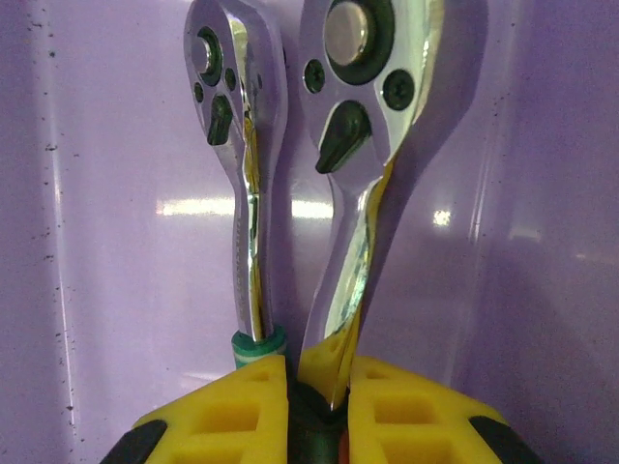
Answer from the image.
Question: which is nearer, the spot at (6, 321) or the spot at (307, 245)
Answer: spot at (307, 245)

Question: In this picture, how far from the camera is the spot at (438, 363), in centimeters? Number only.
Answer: 11.7

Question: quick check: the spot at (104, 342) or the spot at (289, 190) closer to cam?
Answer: spot at (289, 190)

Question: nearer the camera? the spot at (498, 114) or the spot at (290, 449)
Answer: spot at (290, 449)

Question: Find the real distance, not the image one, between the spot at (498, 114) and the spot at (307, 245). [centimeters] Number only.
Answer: 6.4

